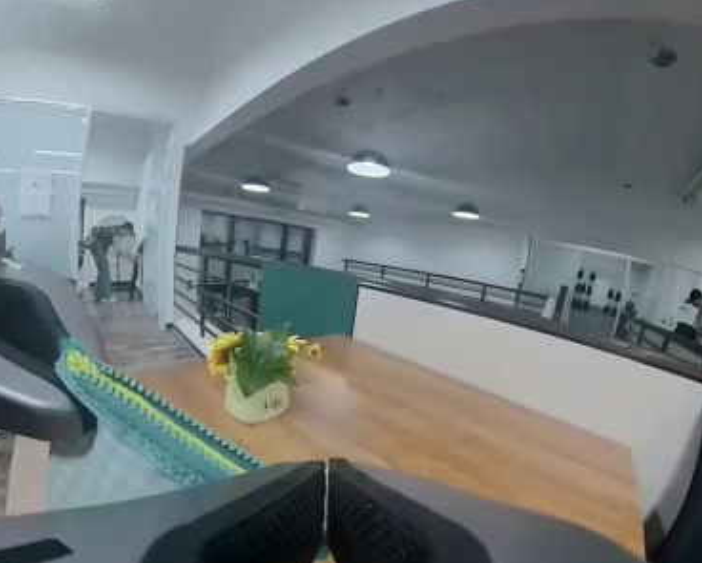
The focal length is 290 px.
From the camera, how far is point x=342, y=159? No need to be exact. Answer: 4.5 m from the camera.
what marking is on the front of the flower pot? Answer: small dark lettering
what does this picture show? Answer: a gripper's view of a wooden table with a small pot of yellow flowers and a teal zippered item, in an indoor space with railings and hanging lights.
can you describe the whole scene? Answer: a wooden table sits beside a low white wall, with a pot of yellow flowers on it and a teal item with a bright yellow-green zipper strip near the gripper. behind it is an open indoor area with dark railings, round ceiling lights and black weights on a far wall. a person is bending over past a doorway on the left, and another is partly visible at the right edge.
